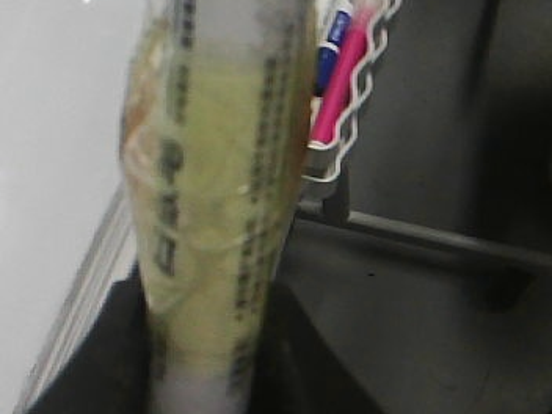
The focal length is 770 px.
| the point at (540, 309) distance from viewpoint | 113.1 centimetres |
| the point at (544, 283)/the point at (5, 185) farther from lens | the point at (544, 283) |
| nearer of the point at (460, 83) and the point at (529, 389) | the point at (529, 389) |
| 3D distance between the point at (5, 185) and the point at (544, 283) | 100.6 centimetres |
